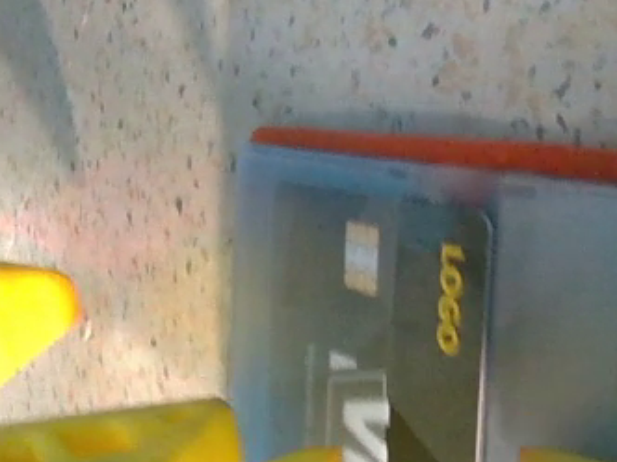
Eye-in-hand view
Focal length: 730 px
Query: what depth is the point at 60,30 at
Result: 245mm
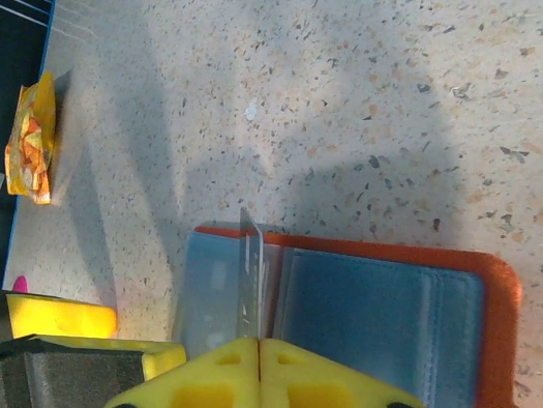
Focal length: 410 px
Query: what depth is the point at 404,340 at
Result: 108mm
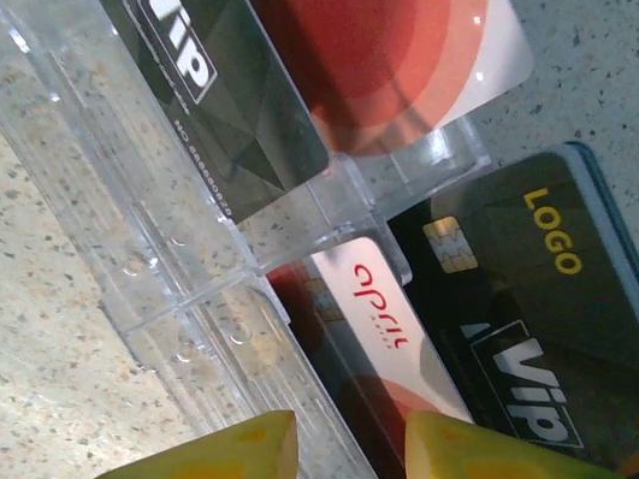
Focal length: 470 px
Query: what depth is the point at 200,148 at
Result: 114mm
